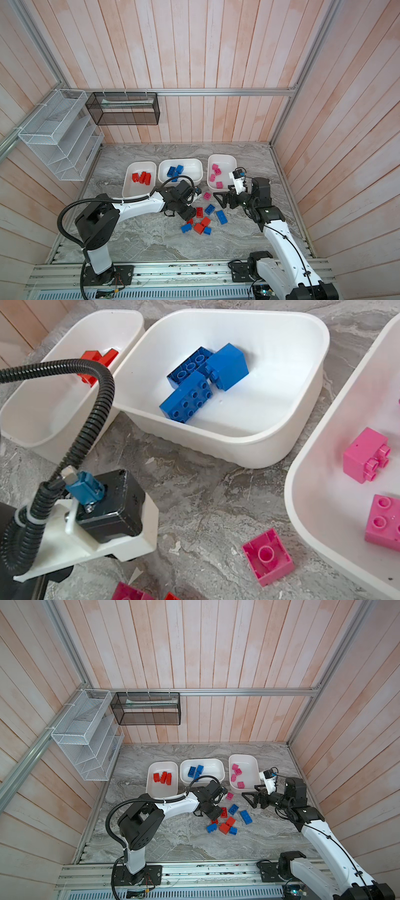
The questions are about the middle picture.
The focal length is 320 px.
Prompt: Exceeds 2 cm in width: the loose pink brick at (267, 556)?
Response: Yes.

